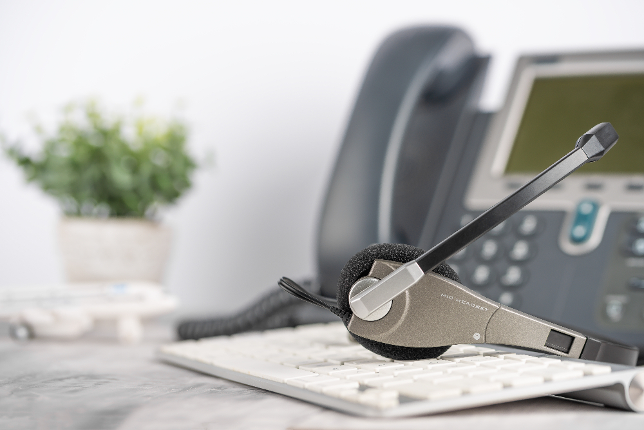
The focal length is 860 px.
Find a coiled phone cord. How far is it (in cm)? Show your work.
Pixel: (248, 318)
Edges: (178, 334), (304, 303)
Span in the image = √((304 - 178)² + (334 - 303)²) = 130 px
Physical span ≈ 8.7 cm
Depth = focal length × physical span / span in the image = 860 × 8.7 / 130 = 57.6 cm
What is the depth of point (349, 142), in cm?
59.6
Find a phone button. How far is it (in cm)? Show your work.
Pixel: (583, 221)
Edges: (576, 242), (591, 200)
Span in the image = √((591 - 576)² + (242 - 200)²) = 45 px
Physical span ≈ 2.6 cm
Depth = focal length × physical span / span in the image = 860 × 2.6 / 45 = 49.7 cm
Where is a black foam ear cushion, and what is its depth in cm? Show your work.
Pixel: (362, 269)
Edges: (370, 246), (407, 358)
Span in the image = √((407 - 370)² + (358 - 246)²) = 118 px
Physical span ≈ 5.5 cm
Depth = focal length × physical span / span in the image = 860 × 5.5 / 118 = 40.1 cm
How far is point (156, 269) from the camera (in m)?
0.648
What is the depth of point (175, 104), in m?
0.755
